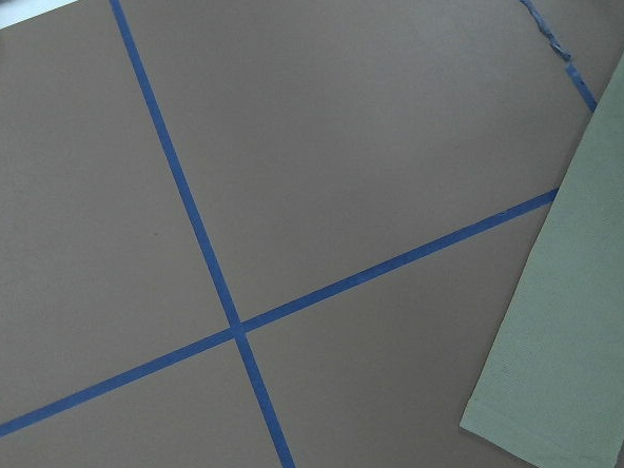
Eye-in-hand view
| the point at (391, 280) camera distance (millimeters) | 444 |
| camera-to-point at (162, 413) distance (millimeters) | 417 |
| the point at (53, 279) distance to camera (millimeters) | 451 |
| distance from camera to the point at (371, 265) (millimeters) | 448 |
| camera range to the point at (18, 467) (millimeters) | 408 |
| measured depth of the point at (234, 284) (millimeters) | 446 |
